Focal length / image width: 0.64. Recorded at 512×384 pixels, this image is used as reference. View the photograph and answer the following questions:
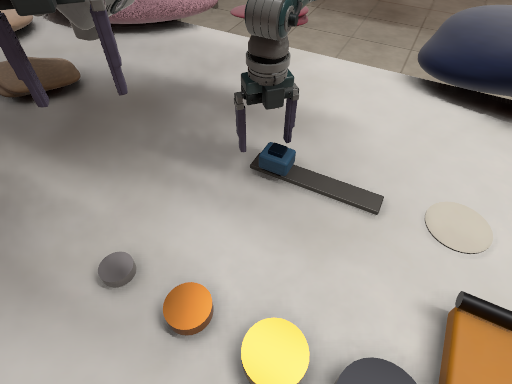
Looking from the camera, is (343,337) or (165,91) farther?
(165,91)

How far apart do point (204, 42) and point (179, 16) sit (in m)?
0.140

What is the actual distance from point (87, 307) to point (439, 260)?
0.545 metres

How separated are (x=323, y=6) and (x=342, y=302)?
354.2cm

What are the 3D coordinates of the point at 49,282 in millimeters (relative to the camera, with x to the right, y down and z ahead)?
(-314, 138, 505)

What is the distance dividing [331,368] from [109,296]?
32.8cm

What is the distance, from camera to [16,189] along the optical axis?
0.630m

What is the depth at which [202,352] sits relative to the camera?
440 mm

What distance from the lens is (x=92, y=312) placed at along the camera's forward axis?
0.475 metres

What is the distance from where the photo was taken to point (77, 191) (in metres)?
0.628

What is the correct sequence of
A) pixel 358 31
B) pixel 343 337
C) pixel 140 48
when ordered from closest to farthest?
pixel 343 337
pixel 140 48
pixel 358 31

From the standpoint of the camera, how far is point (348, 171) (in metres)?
0.669

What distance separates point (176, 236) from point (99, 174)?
0.228 metres

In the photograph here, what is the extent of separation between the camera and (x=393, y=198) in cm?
62.2

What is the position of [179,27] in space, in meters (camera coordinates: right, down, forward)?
(-0.258, -0.556, 1.122)

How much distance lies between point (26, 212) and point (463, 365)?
70.9cm

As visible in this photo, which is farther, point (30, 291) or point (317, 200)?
point (317, 200)

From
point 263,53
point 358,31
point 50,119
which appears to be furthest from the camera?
point 358,31

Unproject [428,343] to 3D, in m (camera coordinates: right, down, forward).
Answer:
(0.234, 0.205, 0.450)

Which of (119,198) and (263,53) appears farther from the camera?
(119,198)

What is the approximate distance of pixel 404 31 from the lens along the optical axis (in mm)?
2958

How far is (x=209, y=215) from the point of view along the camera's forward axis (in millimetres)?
592

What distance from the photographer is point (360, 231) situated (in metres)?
0.572
